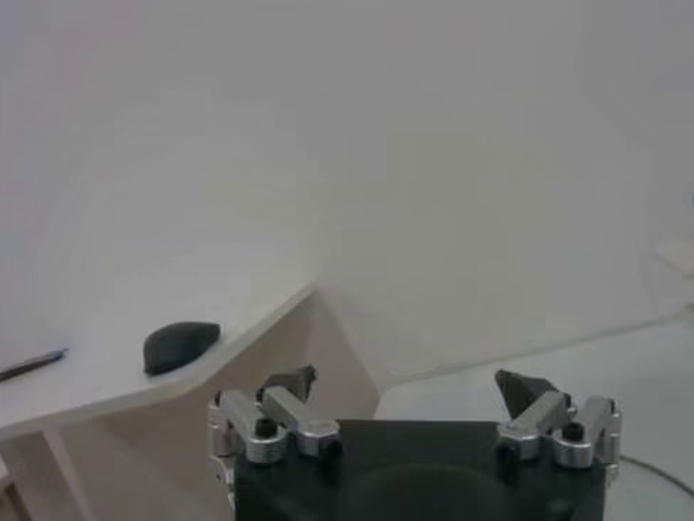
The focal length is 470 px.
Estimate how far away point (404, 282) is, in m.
0.724
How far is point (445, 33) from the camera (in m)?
0.619
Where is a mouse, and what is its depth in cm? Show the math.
Position in the image: (180, 340)
Endpoints: (143, 356), (219, 331)
Apparent size = √((219 - 143)² + (356 - 331)²) = 80 px
Physical size ≈ 8.5 cm
Depth = focal length × physical size / apparent size = 470 × 8.5 / 80 = 49.9 cm
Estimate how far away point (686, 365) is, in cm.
55.2
